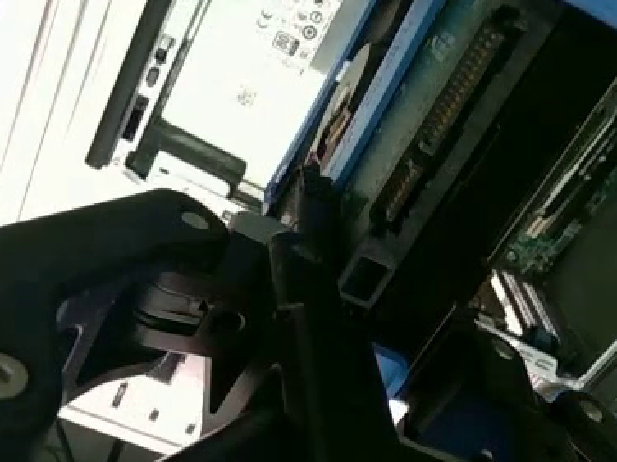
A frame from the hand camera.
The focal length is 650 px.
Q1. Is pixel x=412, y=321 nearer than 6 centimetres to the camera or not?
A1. nope

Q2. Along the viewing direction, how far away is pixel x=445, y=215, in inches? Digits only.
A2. 4.6

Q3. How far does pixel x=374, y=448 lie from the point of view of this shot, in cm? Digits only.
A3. 7.6

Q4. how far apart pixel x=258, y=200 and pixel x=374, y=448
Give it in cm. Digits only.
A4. 30.4

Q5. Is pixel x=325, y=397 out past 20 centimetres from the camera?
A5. nope

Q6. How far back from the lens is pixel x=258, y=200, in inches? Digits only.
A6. 14.8

